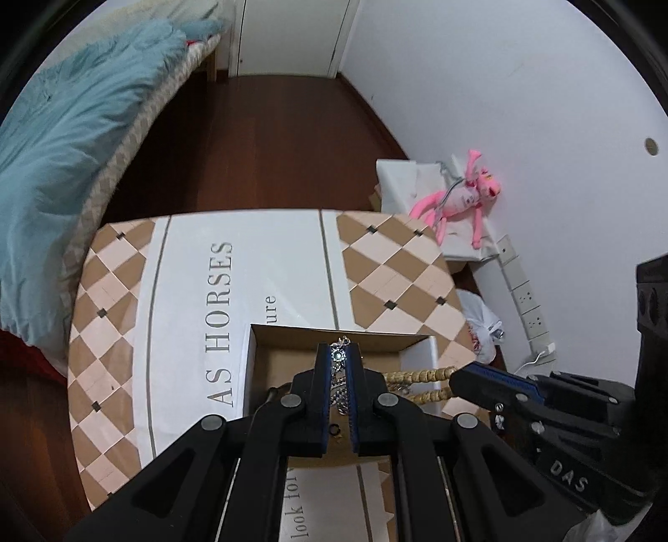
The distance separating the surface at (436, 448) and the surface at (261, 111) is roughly 65.9 in.
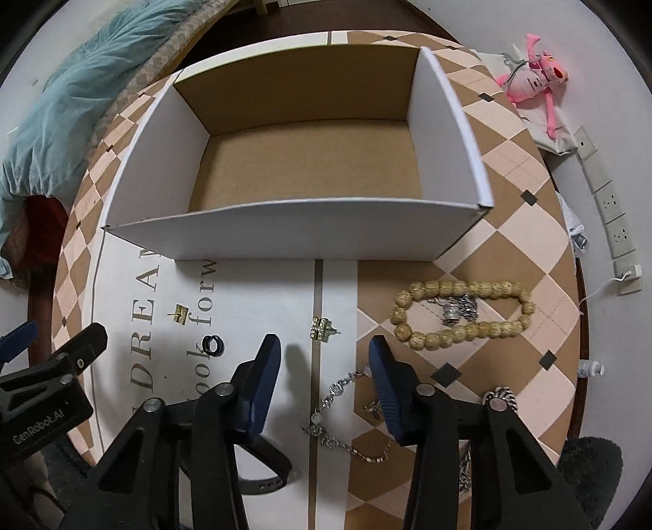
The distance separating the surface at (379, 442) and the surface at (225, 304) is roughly 5.0 in.
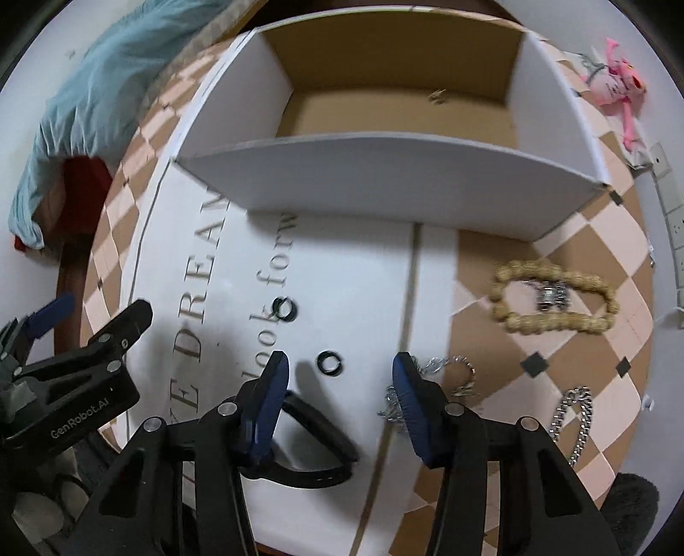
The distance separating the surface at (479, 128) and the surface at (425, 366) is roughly 6.0 in.
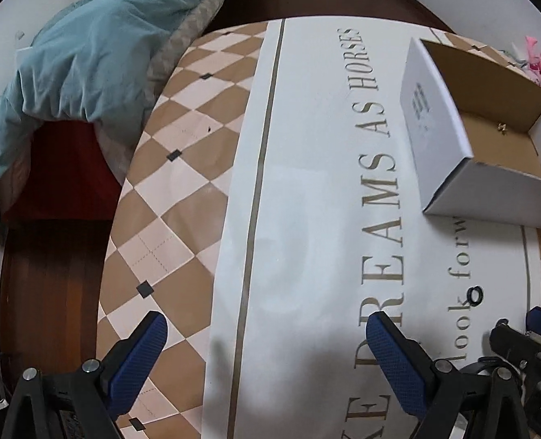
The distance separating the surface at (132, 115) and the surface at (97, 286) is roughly 29.1 in.
